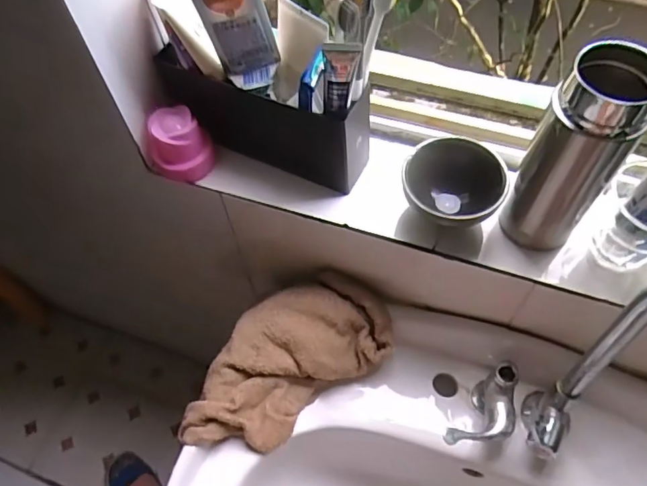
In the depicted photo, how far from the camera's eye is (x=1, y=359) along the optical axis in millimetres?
1183

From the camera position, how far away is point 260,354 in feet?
1.718

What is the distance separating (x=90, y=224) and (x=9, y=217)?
169 mm

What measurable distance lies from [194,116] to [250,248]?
28.72 inches

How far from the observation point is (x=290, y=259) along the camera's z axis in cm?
120.1

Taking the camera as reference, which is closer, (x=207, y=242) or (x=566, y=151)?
(x=566, y=151)

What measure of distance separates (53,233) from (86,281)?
13.9cm

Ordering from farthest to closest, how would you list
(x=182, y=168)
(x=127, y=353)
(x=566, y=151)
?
(x=127, y=353) > (x=182, y=168) > (x=566, y=151)

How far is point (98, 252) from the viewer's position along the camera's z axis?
48.65 inches

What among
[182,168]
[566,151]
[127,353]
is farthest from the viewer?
[127,353]

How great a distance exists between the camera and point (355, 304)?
0.538 meters

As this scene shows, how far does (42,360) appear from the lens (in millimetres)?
1184

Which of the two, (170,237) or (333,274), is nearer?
(333,274)

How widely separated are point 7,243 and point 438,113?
1.065m

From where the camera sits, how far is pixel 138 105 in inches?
18.85

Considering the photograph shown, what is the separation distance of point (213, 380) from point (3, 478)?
0.838 meters

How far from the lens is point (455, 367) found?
0.554 meters

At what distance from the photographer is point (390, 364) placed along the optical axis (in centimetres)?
56.1

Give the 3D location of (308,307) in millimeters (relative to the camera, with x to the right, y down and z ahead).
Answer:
(-16, 67, 539)

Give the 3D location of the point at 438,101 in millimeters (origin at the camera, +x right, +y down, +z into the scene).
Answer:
(121, -149, 550)

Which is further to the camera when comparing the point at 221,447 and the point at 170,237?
the point at 170,237

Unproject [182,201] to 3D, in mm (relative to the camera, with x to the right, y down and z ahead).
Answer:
(-330, -97, 1223)

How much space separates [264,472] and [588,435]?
1.059 feet
